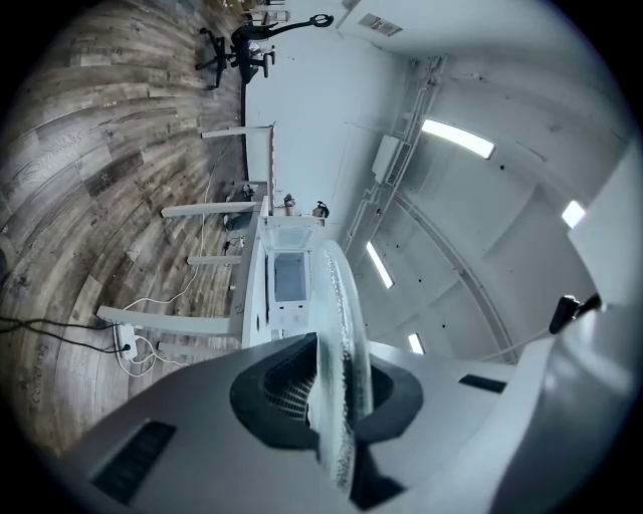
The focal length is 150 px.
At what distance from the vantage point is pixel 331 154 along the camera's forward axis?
9.121 ft

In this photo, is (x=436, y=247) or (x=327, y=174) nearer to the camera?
(x=436, y=247)

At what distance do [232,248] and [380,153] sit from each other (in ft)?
11.183

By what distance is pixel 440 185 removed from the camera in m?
2.080

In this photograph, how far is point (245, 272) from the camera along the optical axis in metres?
0.508

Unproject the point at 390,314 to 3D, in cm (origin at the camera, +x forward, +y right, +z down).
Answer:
(352.8, 175.5, 148.1)

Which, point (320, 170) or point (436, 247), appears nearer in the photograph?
point (436, 247)

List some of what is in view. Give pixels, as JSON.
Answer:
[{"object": "plate", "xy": [340, 341]}]

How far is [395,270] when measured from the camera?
11.248ft

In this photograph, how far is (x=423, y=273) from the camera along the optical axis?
2686mm

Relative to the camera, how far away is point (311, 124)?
7.581 ft

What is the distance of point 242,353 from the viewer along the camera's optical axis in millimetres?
70

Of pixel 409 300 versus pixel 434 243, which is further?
pixel 409 300

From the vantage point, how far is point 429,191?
2310mm

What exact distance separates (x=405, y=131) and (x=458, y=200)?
1.673 meters

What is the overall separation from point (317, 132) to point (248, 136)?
1.291 meters

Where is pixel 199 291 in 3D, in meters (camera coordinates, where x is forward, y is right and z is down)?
(1.204, -1.173, 0.335)

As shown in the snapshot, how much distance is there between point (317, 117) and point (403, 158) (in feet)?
5.862
